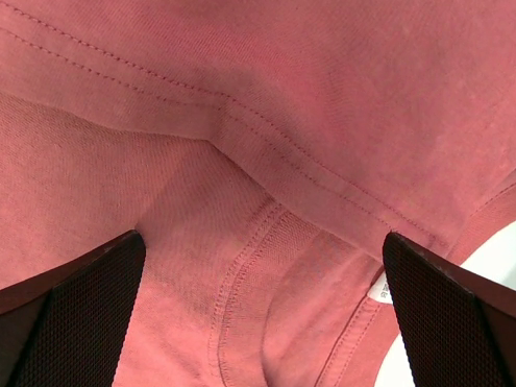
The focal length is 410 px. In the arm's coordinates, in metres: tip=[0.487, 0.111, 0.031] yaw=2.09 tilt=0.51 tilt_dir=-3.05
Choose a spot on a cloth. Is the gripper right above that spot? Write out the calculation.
Cloth: pixel (265, 105)
Where the gripper would land: (255, 225)
Offset right in the image ≈ 0.002 m
Offset up in the image ≈ 0.047 m
Image right, in the arm's axes = (cos(yaw), sin(yaw)) = (cos(2.09), sin(2.09)) = (-0.496, 0.868)
Image up, in the arm's axes = (-sin(yaw), cos(yaw)) = (-0.868, -0.496)
Move = offset right * image right + offset up * image up = 0.002 * (-0.496, 0.868) + 0.047 * (-0.868, -0.496) = (-0.042, -0.022) m
New position = tip + move = (0.487, 0.111) + (-0.042, -0.022) = (0.445, 0.089) m
Distance to move = sqrt((-0.042)^2 + (-0.022)^2) = 0.047 m
Lined up (within 0.02 m)? 0.047 >= 0.02, so no
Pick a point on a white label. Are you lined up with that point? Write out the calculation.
White label: pixel (378, 293)
Where the gripper would land: (255, 225)
Offset right in the image ≈ 0.057 m
Offset up in the image ≈ -0.041 m
Image right, in the arm's axes = (cos(yaw), sin(yaw)) = (cos(2.09), sin(2.09)) = (-0.496, 0.868)
Image up, in the arm's axes = (-sin(yaw), cos(yaw)) = (-0.868, -0.496)
Move = offset right * image right + offset up * image up = 0.057 * (-0.496, 0.868) + (-0.041) * (-0.868, -0.496) = (0.007, 0.070) m
New position = tip + move = (0.487, 0.111) + (0.007, 0.070) = (0.494, 0.181) m
Distance to move = sqrt(0.007^2 + 0.070^2) = 0.070 m
Lined up (within 0.02 m)? 0.070 >= 0.02, so no
